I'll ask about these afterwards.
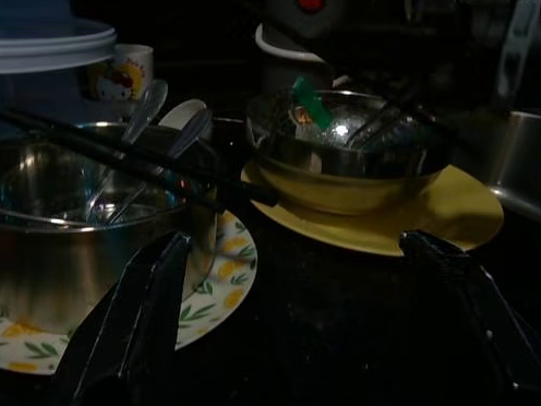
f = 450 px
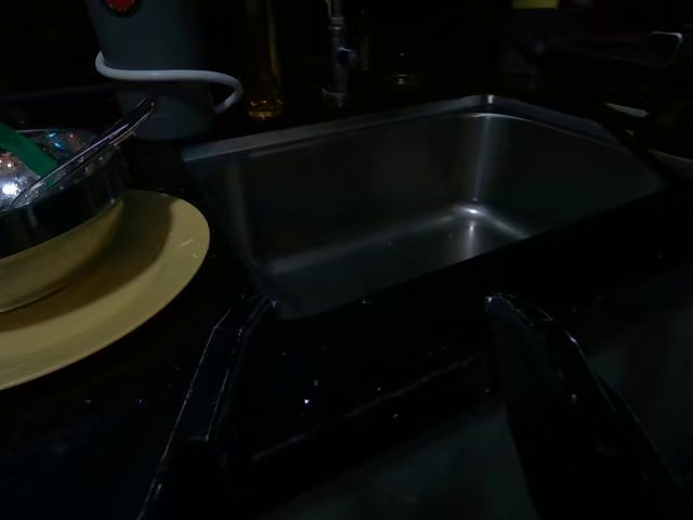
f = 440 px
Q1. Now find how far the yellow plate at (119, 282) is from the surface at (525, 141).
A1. ~23.4 inches

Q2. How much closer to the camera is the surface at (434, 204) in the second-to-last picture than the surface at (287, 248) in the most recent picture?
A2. 10.6 inches

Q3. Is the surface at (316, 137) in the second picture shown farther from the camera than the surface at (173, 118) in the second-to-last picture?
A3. yes

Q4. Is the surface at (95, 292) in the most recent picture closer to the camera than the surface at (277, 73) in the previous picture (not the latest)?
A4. yes

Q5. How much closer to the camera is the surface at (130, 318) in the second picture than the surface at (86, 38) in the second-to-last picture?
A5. 6.7 inches

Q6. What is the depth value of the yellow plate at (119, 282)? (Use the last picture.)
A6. ~10.4 inches

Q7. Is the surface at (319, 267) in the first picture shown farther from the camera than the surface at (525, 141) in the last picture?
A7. no

